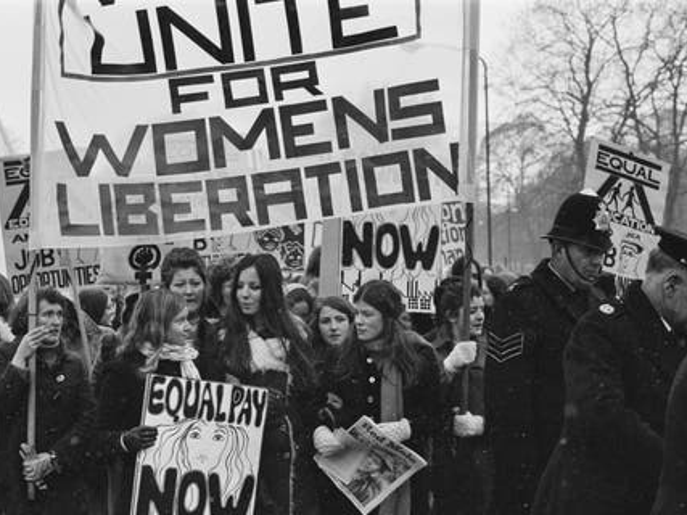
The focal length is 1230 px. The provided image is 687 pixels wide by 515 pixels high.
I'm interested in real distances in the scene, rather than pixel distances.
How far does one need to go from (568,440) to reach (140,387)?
2084 millimetres

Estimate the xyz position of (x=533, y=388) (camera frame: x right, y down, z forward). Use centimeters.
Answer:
(88, 61, 569)

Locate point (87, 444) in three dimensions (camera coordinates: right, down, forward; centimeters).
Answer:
(-124, 91, 592)

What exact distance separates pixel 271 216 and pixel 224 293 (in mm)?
983

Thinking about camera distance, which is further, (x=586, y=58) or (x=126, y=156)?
(x=586, y=58)

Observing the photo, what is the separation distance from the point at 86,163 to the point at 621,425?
122 inches

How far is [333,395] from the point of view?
22.0ft

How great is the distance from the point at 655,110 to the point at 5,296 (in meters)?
39.4

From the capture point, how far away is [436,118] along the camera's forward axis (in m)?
6.32

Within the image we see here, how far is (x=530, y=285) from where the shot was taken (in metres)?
5.77

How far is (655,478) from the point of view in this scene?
450cm

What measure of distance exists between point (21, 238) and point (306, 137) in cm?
413

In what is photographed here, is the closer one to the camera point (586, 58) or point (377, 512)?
point (377, 512)

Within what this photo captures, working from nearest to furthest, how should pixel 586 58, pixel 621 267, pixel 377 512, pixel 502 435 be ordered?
pixel 502 435 → pixel 377 512 → pixel 621 267 → pixel 586 58

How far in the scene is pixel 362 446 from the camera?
21.8 feet

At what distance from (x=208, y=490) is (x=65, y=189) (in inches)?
67.1

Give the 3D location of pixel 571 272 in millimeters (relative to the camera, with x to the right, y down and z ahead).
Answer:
(1072, 72, 5788)

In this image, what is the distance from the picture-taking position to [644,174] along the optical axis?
33.1 feet

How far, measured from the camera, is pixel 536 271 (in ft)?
18.9

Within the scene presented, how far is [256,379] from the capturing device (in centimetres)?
597

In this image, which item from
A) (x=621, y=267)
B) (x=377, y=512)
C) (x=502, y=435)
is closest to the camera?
(x=502, y=435)

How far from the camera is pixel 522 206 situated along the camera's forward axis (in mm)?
62412

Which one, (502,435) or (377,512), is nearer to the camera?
(502,435)
